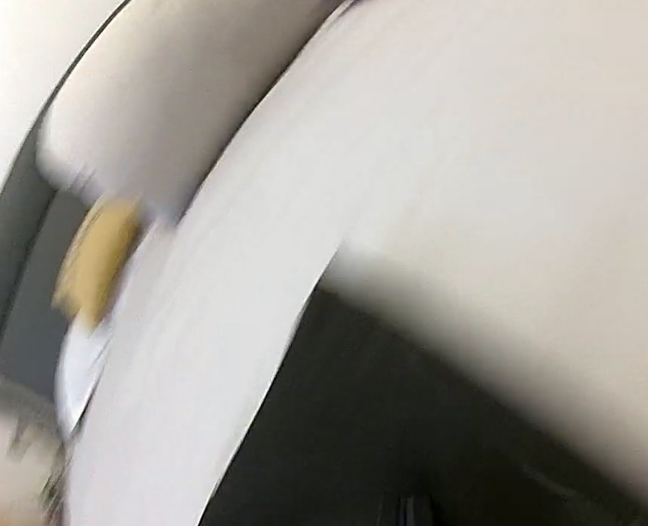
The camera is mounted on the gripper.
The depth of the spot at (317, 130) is 42 cm.
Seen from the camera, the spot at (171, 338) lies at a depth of 51 cm.
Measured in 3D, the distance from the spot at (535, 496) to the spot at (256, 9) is 91 cm.
